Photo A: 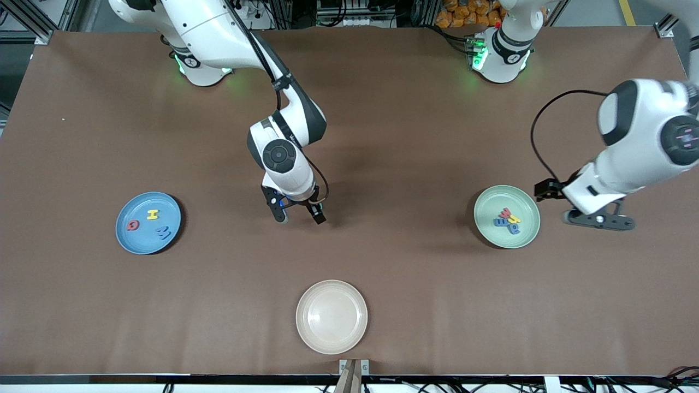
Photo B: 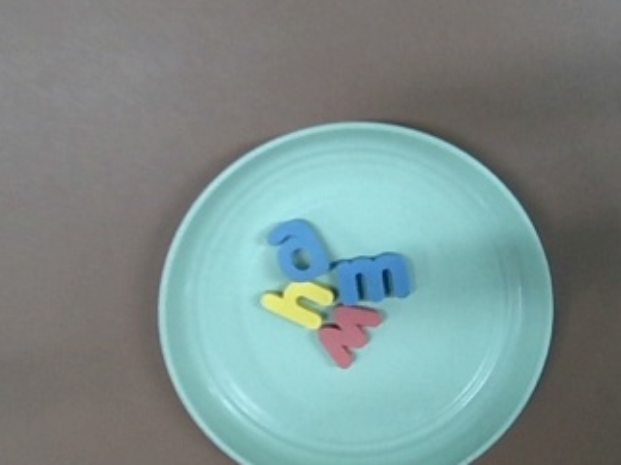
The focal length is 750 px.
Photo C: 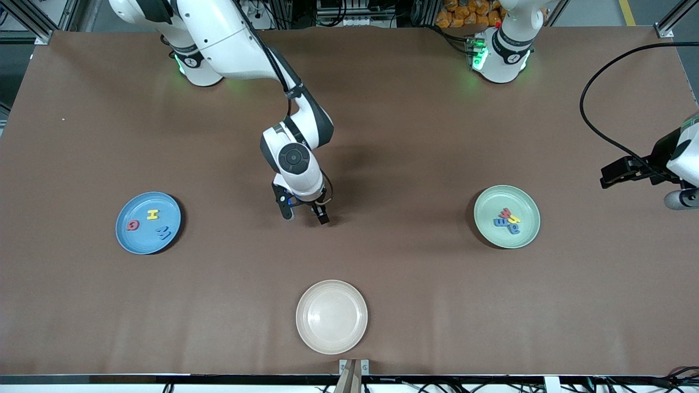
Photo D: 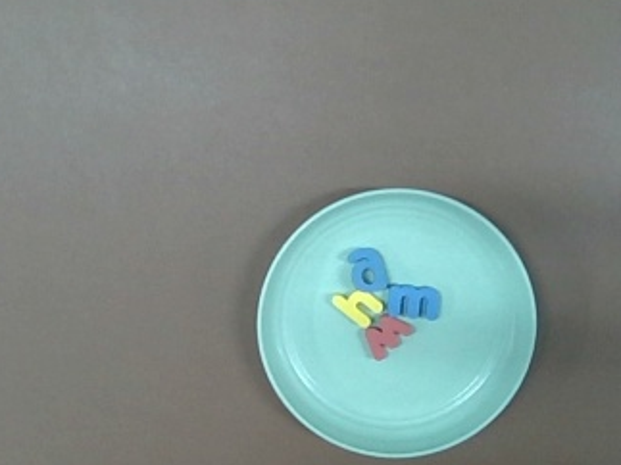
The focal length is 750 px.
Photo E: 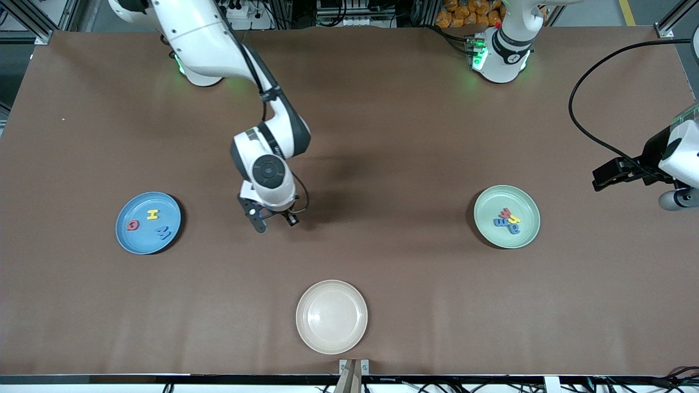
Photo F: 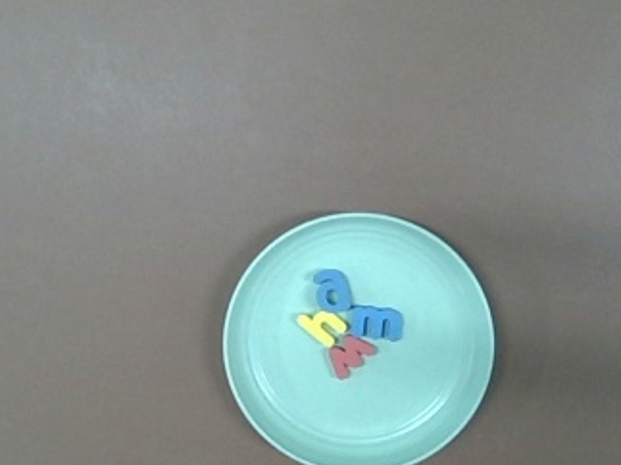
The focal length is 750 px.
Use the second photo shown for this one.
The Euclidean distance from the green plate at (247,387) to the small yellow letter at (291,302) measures 57 millimeters.
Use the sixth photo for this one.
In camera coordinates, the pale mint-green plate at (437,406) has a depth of 571 millimeters.
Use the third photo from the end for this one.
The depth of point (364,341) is 563 millimeters.
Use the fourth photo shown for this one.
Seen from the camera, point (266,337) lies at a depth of 548 millimeters.
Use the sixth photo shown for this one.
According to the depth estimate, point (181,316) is 582 millimeters from the camera.
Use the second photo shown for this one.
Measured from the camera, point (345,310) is 397 millimeters away.
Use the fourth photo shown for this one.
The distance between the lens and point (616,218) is 551 millimeters.
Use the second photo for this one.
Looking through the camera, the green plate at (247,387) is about 410 millimeters away.
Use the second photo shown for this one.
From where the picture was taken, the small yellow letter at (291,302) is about 395 millimeters away.
